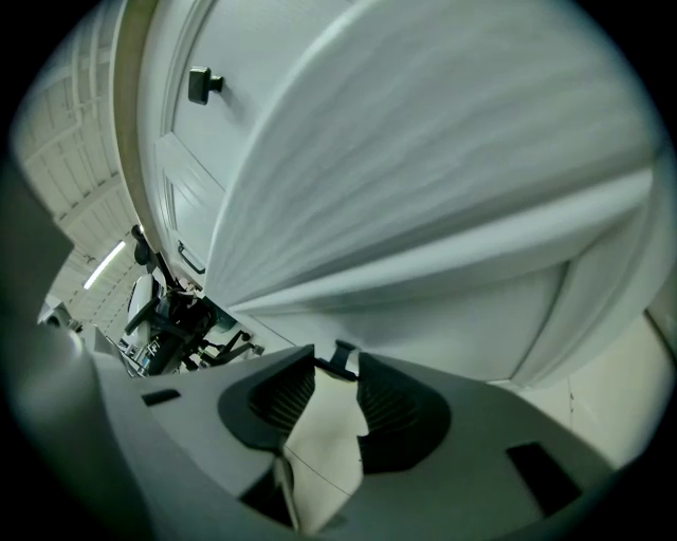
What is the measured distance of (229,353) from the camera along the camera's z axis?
0.836m

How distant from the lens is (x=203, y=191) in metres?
0.154

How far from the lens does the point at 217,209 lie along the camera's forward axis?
169 millimetres

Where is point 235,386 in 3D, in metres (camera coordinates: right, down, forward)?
(-0.039, 0.045, 0.046)

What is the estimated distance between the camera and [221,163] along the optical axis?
0.392ft

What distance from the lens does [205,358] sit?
2.553ft

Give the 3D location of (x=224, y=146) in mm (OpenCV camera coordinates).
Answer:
(-103, -110, 105)

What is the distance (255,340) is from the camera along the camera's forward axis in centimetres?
99.7

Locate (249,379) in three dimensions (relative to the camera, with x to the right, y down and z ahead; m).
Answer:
(-0.037, 0.046, 0.052)

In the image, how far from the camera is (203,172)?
0.132 metres

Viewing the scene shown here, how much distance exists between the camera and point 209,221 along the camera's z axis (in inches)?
7.68

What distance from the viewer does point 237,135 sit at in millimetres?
95
